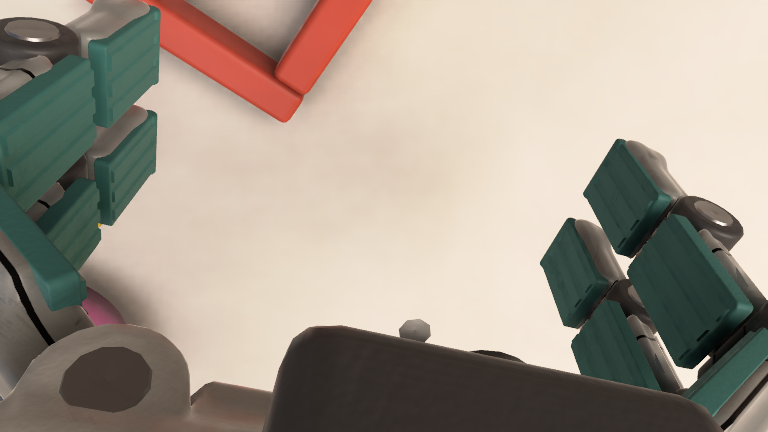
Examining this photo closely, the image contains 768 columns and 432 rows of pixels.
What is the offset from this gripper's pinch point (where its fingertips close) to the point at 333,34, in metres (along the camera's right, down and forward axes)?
(-0.017, -0.047, 0.040)

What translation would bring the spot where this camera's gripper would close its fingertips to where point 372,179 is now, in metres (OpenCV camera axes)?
(-0.004, 0.001, 0.098)

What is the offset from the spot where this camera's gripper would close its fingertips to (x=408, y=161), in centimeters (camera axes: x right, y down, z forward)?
(1.2, -0.7, 9.1)

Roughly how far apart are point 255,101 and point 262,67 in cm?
1.3

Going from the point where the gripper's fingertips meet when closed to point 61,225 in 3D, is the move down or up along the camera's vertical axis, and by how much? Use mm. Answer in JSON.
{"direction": "down", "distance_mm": 19}

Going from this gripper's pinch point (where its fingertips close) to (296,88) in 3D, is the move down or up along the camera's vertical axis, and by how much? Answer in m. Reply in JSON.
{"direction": "up", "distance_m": 0.031}

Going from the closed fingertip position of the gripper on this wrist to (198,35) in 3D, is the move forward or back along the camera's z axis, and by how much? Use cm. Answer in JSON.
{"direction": "forward", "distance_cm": 4.1}

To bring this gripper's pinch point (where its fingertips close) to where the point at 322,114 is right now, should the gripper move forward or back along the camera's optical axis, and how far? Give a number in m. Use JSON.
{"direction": "forward", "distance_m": 0.078}

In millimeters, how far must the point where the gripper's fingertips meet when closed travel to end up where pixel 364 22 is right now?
79

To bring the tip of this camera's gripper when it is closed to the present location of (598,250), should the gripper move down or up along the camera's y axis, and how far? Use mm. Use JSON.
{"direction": "down", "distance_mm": 27}

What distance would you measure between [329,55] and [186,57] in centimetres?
5.3

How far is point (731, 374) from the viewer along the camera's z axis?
0.260 feet

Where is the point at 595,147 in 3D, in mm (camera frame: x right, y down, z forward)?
(93, -30, 234)

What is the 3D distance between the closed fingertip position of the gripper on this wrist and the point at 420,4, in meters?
0.081

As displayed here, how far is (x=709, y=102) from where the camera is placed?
220 millimetres

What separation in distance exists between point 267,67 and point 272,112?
0.056 feet

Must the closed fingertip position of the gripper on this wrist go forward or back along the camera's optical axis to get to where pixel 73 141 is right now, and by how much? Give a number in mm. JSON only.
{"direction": "back", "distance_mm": 49}

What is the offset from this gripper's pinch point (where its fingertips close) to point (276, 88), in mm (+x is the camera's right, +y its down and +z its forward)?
(-39, -31, 53)

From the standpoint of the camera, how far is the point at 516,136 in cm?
23.1

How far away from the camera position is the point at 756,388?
0.257ft
